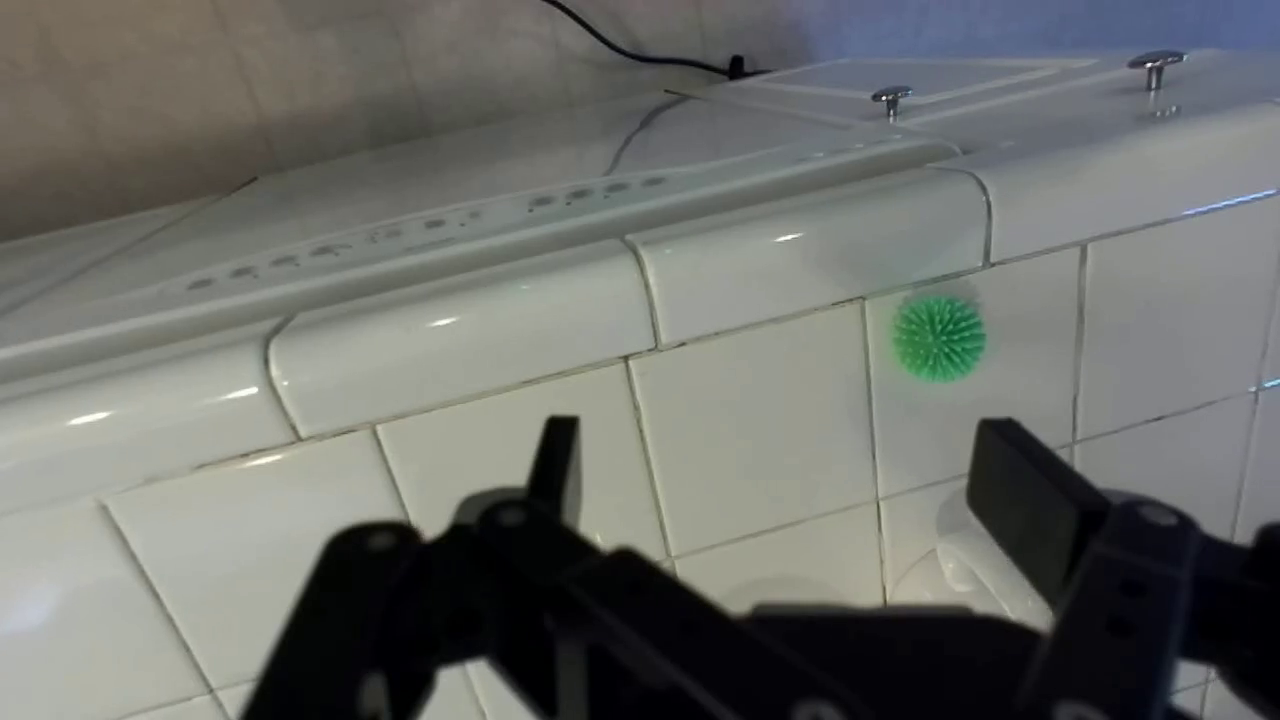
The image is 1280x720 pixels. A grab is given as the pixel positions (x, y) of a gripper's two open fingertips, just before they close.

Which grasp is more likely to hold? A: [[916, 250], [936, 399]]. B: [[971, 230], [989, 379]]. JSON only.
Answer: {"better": "A", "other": "slips"}

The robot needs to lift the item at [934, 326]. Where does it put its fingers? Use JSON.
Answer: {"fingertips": [[883, 379], [964, 280]]}

